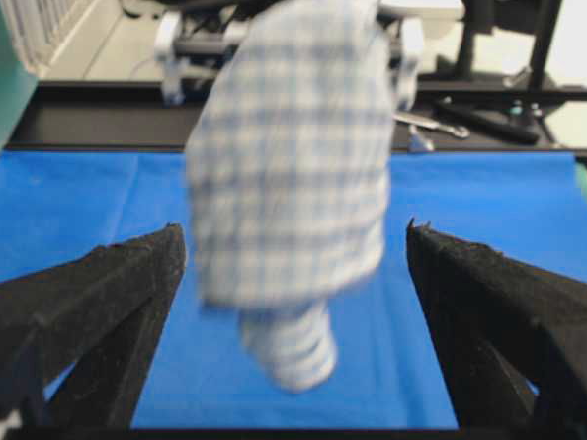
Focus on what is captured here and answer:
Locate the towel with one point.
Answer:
(292,160)

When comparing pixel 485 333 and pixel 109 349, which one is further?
pixel 109 349

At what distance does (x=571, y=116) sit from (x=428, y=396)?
540 mm

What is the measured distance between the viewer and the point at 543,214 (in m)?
0.687

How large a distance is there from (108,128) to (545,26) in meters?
0.606

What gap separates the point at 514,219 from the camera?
2.236 feet

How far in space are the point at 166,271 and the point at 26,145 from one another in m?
0.713

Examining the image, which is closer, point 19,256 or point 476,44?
point 19,256

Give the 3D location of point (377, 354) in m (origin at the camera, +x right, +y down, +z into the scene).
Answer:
(0.072, 0.115, 0.542)

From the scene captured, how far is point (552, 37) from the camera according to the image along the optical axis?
85.9cm

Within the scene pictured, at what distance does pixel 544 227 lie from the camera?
2.199 ft

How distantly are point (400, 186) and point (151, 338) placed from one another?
60.9cm

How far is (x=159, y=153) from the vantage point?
2.551 feet

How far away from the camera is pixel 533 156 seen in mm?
758

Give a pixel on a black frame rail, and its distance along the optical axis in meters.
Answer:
[100, 126], 0.839 meters

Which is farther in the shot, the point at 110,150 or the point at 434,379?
the point at 110,150

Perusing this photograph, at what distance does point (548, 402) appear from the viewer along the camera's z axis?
0.091m

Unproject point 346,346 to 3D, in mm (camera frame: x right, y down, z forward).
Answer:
(46, 110, 549)

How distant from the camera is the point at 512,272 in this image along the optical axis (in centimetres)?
12.0
